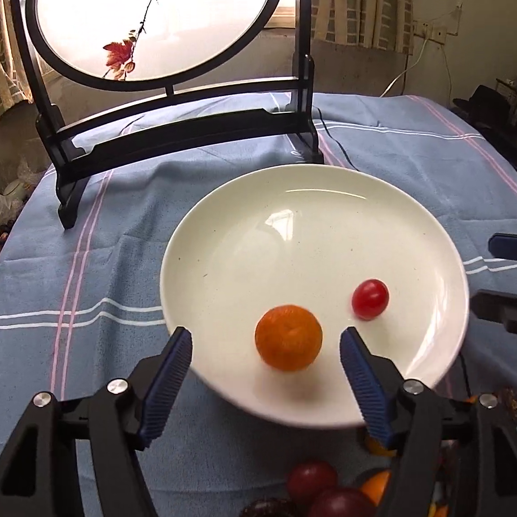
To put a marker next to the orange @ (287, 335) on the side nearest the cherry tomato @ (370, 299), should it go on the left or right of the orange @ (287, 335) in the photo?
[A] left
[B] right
[B] right

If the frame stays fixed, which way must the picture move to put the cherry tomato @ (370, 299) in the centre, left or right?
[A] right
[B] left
[B] left

